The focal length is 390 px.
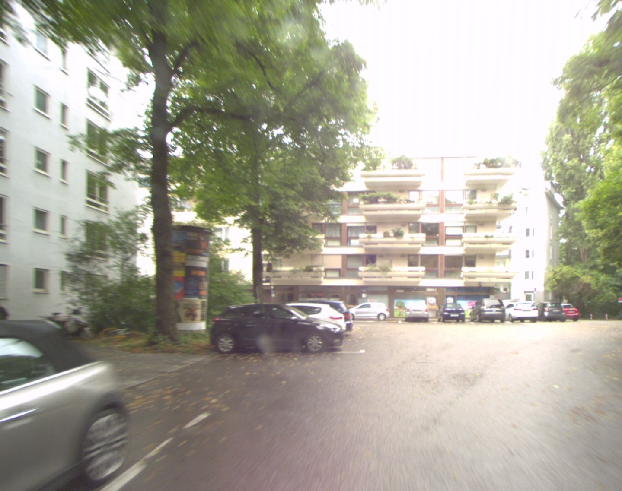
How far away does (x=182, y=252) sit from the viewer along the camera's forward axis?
48.4 feet

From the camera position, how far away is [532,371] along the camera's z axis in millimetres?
7934

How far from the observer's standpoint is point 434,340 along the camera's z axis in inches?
570

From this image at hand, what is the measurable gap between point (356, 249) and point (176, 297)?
21.7m

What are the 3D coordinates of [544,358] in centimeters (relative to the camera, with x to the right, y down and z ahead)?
(630, 299, 957)

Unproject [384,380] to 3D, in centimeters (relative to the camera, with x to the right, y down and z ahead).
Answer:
(150, 270, 749)

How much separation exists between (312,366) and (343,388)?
262 centimetres

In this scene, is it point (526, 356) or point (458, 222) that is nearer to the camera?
point (526, 356)

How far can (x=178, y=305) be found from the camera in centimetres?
1447

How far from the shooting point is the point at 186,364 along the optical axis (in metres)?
10.4

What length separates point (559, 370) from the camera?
307 inches

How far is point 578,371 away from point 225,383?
758 cm

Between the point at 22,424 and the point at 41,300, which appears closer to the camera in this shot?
the point at 22,424

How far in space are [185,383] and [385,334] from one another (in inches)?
440

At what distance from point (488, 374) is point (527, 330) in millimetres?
12434

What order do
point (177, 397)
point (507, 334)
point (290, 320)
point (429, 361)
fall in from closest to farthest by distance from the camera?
point (177, 397), point (429, 361), point (290, 320), point (507, 334)

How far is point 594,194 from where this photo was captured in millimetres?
12697

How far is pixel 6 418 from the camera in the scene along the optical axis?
8.76ft

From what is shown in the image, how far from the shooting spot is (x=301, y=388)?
7.14 m

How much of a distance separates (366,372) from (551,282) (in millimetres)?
45131

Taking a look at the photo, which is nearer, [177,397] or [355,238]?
[177,397]

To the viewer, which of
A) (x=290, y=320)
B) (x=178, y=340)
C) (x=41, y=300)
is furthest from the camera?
(x=41, y=300)

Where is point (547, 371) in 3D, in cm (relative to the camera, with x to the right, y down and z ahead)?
(521, 272, 774)
